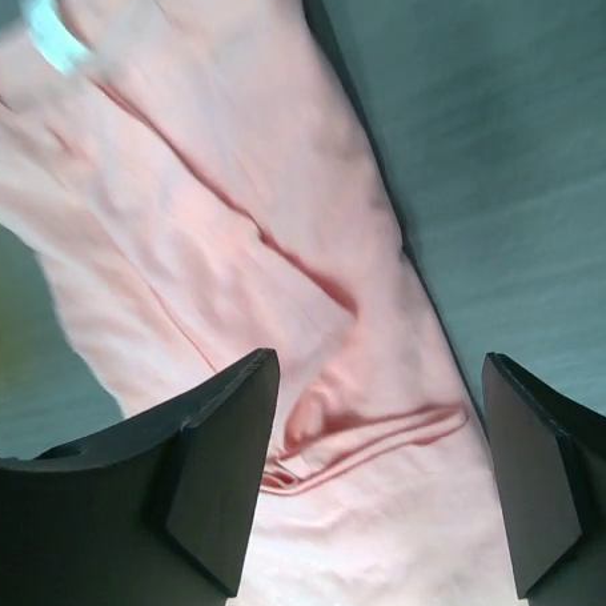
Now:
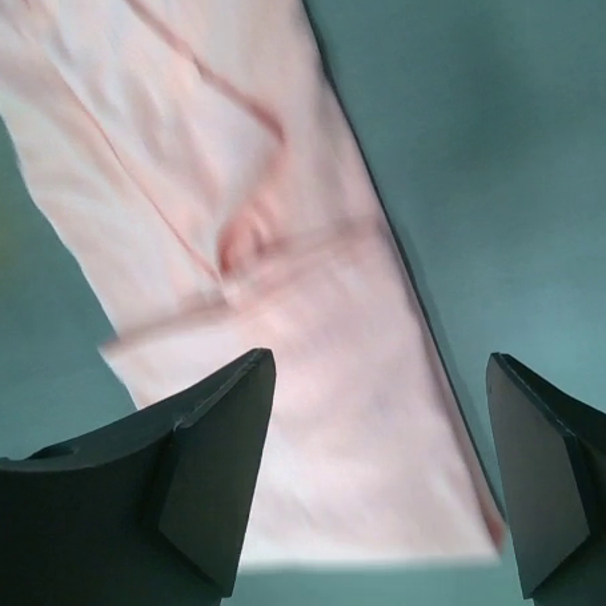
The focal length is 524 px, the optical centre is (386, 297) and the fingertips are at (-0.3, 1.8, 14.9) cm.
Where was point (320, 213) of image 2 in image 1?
[397, 391]
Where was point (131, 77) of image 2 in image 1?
[183, 238]
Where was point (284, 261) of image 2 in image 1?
[355, 436]
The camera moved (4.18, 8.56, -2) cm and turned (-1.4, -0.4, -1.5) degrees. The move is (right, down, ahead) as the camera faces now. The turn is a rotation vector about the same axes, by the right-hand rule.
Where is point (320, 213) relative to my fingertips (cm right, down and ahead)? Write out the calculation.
Same point in image 1: (397, 391)
Lens distortion: small
Corrected for the turn = (397, 391) rotated by (1.4, 0.4, 1.5) degrees = (398, 378)
Shift in y = 378 - 213 = 165 px
Pixels from centre = 378 - 297 = 81 px
Depth = (focal length * move down - pixels from centre * move ahead) / shift = (524 * 8.56 - 81 * (-2)) / 165 = (4485.44 - (-162)) / 165 = 4647.44 / 165 = 28.2 cm
Right of the camera = (x - centre x) * depth / focal length = (320 - 386) * 28.2 / 524 = -3.6 cm
Down from the camera = (y - centre y) * depth / focal length = (213 - 297) * 28.2 / 524 = -4.5 cm
From the fingertips = (right, down, depth) - fingertips = (-3.6, -4.5, 28.2) - (-0.3, 1.8, 14.9) = (-3.3, -6.3, 13.3) cm
Is that point where the fingertips would close? no
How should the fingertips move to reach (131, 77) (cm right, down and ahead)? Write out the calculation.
Same point in image 1: (183, 238)
Lens distortion: small
Corrected for the turn = (183, 238) rotated by (1.4, 0.4, 1.5) degrees = (188, 220)
Shift in y = 220 - 77 = 143 px
Pixels from centre = 220 - 297 = -77 px
Depth = (focal length * move down - pixels from centre * move ahead) / shift = (524 * 8.56 - (-77) * (-2)) / 143 = (4485.44 - 154) / 143 = 4331.44 / 143 = 30.3 cm
Right of the camera: about -15.0 cm
Down from the camera: about -12.9 cm
From the fingertips = (right, down, depth) - fingertips = (-15.0, -12.9, 30.3) - (-0.3, 1.8, 14.9) = (-14.7, -14.7, 15.4) cm
Is that point where the fingertips would close? no
